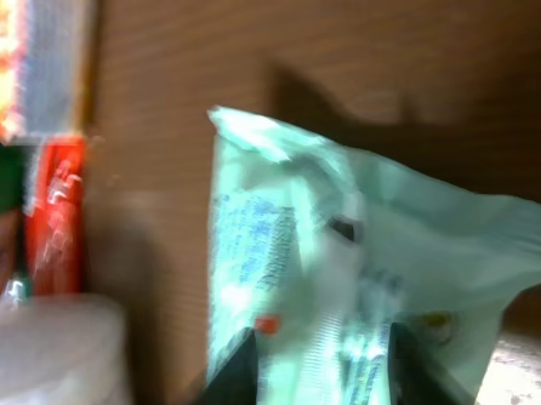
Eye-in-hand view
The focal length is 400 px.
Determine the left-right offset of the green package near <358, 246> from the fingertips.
1.0 centimeters right
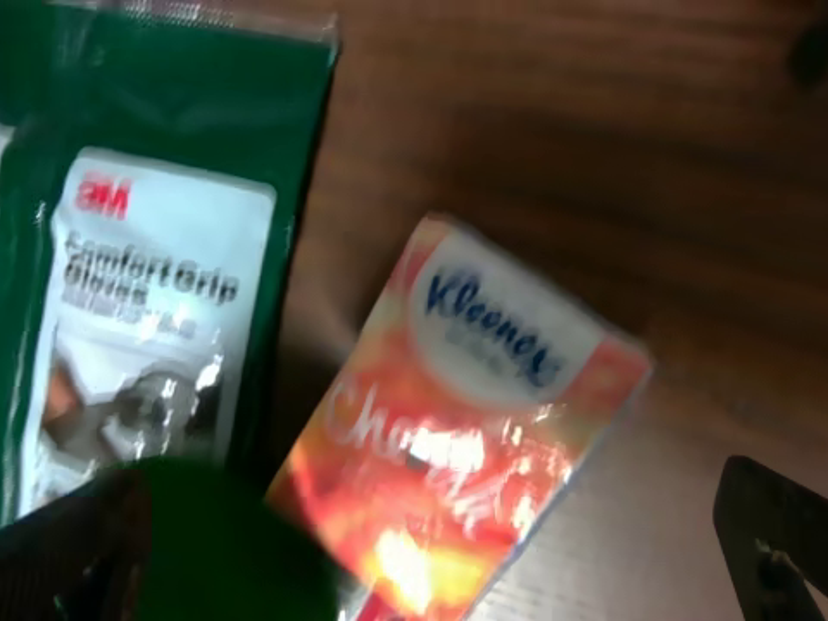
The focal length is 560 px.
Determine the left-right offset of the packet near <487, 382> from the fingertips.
1.2 centimeters right
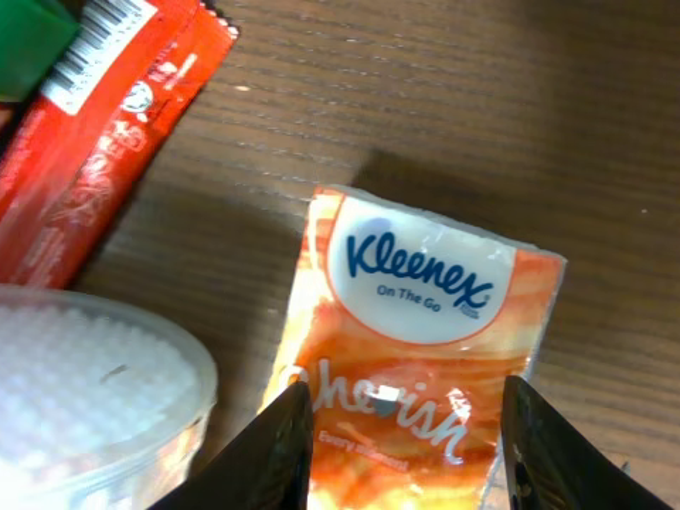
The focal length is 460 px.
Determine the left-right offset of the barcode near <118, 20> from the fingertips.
6.7 centimeters left
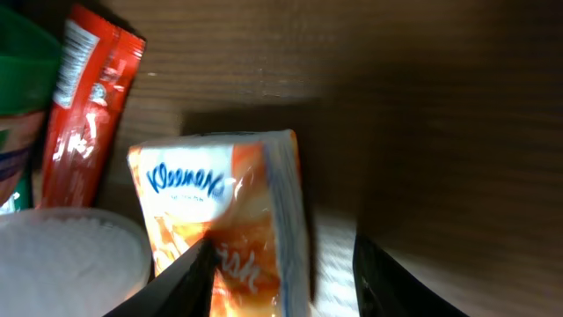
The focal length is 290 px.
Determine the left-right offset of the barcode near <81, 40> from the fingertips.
8.1 centimeters left
